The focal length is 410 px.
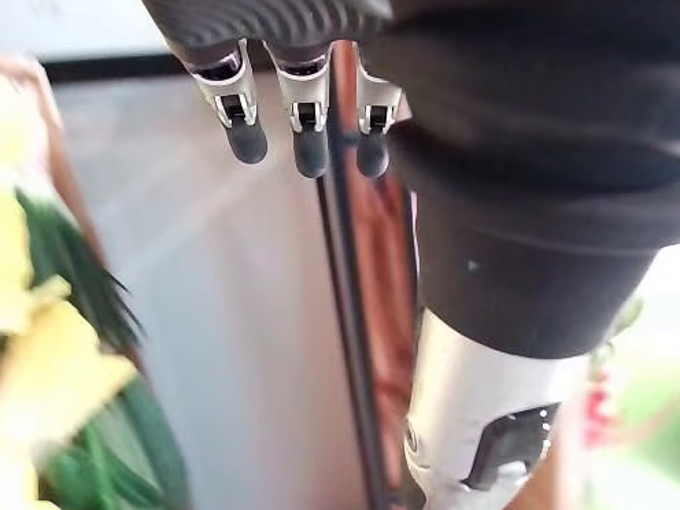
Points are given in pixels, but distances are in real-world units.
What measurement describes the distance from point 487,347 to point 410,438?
4.1cm

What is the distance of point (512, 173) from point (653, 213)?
21 mm

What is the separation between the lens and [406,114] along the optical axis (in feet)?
0.572

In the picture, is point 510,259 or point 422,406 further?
point 422,406

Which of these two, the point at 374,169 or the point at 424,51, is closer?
the point at 424,51

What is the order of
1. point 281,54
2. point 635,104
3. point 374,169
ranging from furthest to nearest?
point 374,169
point 281,54
point 635,104

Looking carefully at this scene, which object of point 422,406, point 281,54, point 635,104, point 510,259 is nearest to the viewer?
point 635,104

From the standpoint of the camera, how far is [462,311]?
0.081m

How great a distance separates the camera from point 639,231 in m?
0.060

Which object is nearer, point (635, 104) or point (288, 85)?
point (635, 104)

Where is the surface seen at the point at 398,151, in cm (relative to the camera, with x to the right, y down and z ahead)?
(1.1, -1.9, 7.6)

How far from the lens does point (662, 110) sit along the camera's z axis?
0.050 metres

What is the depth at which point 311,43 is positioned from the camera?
3.33 inches

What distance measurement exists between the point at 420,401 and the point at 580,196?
0.204 ft

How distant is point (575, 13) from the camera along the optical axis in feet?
0.155

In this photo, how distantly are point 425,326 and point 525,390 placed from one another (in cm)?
2.4

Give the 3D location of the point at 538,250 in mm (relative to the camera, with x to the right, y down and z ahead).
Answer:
(33, -1, 67)

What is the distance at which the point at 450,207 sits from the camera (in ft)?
0.228

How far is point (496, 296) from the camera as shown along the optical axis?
75 mm

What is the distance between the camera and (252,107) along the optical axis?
0.160m

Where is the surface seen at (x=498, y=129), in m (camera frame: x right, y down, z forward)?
(0.022, -0.018, 0.058)

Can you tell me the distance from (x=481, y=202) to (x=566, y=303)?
2.6 centimetres
